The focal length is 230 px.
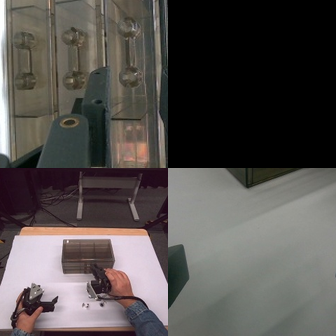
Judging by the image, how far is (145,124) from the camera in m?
0.104

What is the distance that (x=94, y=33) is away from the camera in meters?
0.115

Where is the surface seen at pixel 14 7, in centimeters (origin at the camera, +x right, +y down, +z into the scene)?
(-4.5, -5.0, 15.4)

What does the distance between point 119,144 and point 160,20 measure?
61 mm

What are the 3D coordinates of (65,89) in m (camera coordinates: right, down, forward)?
(-0.010, 0.003, 0.127)

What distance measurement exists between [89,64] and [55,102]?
35 millimetres

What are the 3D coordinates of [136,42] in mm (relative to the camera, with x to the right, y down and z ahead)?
(25, -20, 103)

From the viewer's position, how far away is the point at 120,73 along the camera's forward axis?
107mm

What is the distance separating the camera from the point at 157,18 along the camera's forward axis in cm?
9.9

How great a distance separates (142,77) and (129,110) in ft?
0.053

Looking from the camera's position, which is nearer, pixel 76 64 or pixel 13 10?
pixel 76 64

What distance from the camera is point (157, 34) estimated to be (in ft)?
0.327

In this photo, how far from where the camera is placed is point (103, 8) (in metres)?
0.110

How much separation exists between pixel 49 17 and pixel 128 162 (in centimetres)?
9.6

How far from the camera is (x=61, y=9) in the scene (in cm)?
13.5

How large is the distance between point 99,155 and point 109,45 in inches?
2.18

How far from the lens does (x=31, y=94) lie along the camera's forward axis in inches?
5.91

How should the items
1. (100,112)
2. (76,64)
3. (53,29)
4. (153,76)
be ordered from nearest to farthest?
(100,112) < (153,76) < (76,64) < (53,29)

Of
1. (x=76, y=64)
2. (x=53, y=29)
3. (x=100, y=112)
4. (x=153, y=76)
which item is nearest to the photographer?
(x=100, y=112)

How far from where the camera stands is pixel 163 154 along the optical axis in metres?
0.100

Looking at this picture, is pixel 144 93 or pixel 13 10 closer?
pixel 144 93

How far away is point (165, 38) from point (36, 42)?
81mm

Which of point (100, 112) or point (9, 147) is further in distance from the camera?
point (9, 147)
